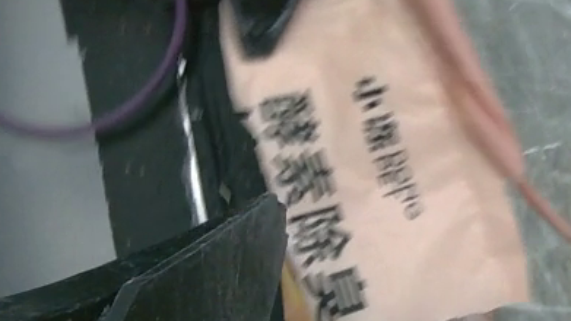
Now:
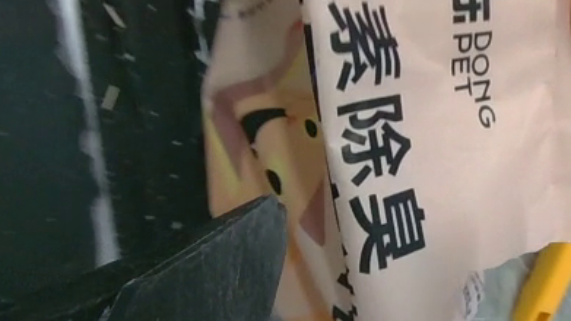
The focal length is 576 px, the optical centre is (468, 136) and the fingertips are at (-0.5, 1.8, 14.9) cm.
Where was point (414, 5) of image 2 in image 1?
[337, 147]
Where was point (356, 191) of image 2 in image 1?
[305, 272]
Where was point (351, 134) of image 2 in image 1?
[300, 235]
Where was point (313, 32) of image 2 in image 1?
[265, 177]
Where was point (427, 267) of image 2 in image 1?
out of view
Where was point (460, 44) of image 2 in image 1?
[379, 165]
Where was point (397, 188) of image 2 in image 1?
[340, 268]
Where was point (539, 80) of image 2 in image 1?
[455, 178]
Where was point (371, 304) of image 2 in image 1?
out of view
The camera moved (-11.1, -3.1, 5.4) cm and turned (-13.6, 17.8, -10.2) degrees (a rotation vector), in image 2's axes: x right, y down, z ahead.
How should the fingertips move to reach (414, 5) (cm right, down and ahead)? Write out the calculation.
Match in image 1: (337, 147)
Lens distortion: small
With the camera's turn undone = (337, 147) rotated by (13.6, -17.8, 10.2) degrees = (133, -46)
Parallax in x = 133 - 414 = -281 px
Pixels from centre = 133 - 468 = -335 px
Depth = (focal length * move right - pixels from centre * move ahead) / parallax = (576 * (-11.1) - (-335) * 5.4) / (-281) = (-6393.6 - (-1809)) / (-281) = -4584.6 / (-281) = 16.3 cm
Right of the camera = (x - centre x) * depth / focal length = (414 - 468) * 16.3 / 576 = -1.5 cm
Down from the camera = (y - centre y) * depth / focal length = (5 - 136) * 16.3 / 576 = -3.7 cm
Offset = (right, down, depth) - fingertips = (-1.5, -3.7, 16.3) - (-0.5, 1.8, 14.9) = (-1.0, -5.5, 1.4) cm
Would the fingertips close on that exact spot? no
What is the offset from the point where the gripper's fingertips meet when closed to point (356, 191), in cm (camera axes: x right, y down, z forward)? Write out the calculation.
Match in image 1: (305, 272)
Lens distortion: small
With the camera's turn undone = (305, 272) rotated by (13.6, -17.8, 10.2) degrees = (79, 90)
Parallax in x = 79 - 356 = -277 px
Pixels from centre = 79 - 468 = -389 px
Depth = (focal length * move right - pixels from centre * move ahead) / parallax = (576 * (-11.1) - (-389) * 5.4) / (-277) = (-6393.6 - (-2100.6)) / (-277) = -4293 / (-277) = 15.5 cm
Right of the camera = (x - centre x) * depth / focal length = (356 - 468) * 15.5 / 576 = -3.0 cm
Down from the camera = (y - centre y) * depth / focal length = (191 - 136) * 15.5 / 576 = 1.5 cm
Offset = (right, down, depth) - fingertips = (-3.0, 1.5, 15.5) - (-0.5, 1.8, 14.9) = (-2.5, -0.3, 0.6) cm
Would the fingertips close on that exact spot? maybe
